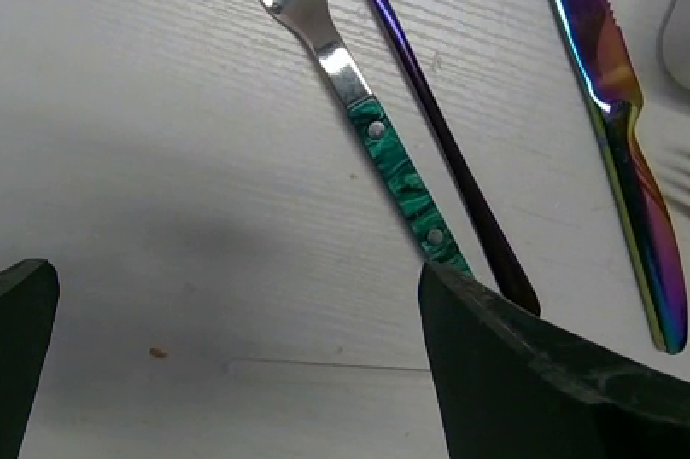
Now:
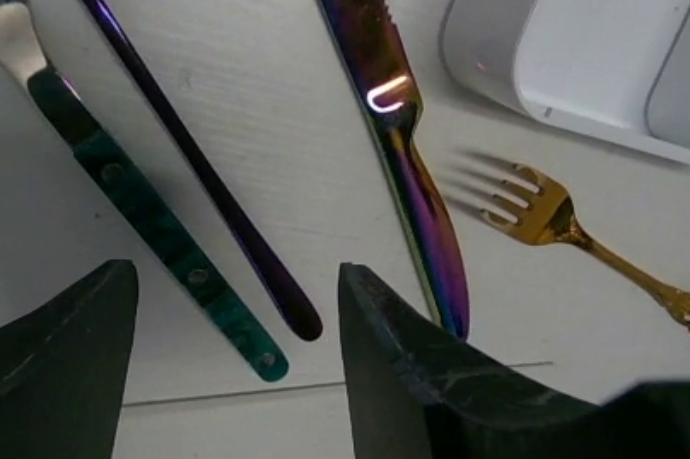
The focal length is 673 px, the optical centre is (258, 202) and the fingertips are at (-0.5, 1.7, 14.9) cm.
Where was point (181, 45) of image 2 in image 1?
[438, 34]
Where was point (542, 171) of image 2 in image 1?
out of view
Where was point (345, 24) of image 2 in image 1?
[574, 22]
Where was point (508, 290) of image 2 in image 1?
out of view
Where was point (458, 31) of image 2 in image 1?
[677, 34]
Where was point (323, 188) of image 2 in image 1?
[548, 172]
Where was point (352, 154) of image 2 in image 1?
[576, 143]
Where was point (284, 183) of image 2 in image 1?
[514, 164]
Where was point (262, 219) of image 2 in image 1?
[492, 194]
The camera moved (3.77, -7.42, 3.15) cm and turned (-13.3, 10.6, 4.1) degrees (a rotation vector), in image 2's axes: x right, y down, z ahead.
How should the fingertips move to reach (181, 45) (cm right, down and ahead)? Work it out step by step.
Same point in image 1: (438, 34)
Lens distortion: small
With the camera's turn undone = (438, 34) rotated by (13.3, -10.6, -4.1) degrees = (300, -146)
Parallax in y = -146 - 45 = -191 px
Pixels from centre = -146 - 202 = -348 px
Depth = (focal length * move down - pixels from centre * move ahead) / parallax = (673 * (-7.42) - (-348) * 3.15) / (-191) = (-4993.66 - (-1096.2)) / (-191) = -3897.46 / (-191) = 20.4 cm
Right of the camera = (x - centre x) * depth / focal length = (181 - 258) * 20.4 / 673 = -2.3 cm
Down from the camera = (y - centre y) * depth / focal length = (45 - 202) * 20.4 / 673 = -4.8 cm
Offset = (right, down, depth) - fingertips = (-2.3, -4.8, 20.4) - (-0.5, 1.7, 14.9) = (-1.8, -6.5, 5.5) cm
Between the fingers? no
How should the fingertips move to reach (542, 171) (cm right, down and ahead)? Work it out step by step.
Same point in image 1: out of view, so can't triangulate
Depth by eye ≈ 25.2 cm
Right of the camera = (x - centre x) * depth / focal length = (542 - 258) * 25.2 / 673 = 10.6 cm
Down from the camera = (y - centre y) * depth / focal length = (171 - 202) * 25.2 / 673 = -1.2 cm
Offset = (right, down, depth) - fingertips = (10.6, -1.2, 25.2) - (-0.5, 1.7, 14.9) = (11.1, -2.9, 10.3) cm
Between the fingers? no
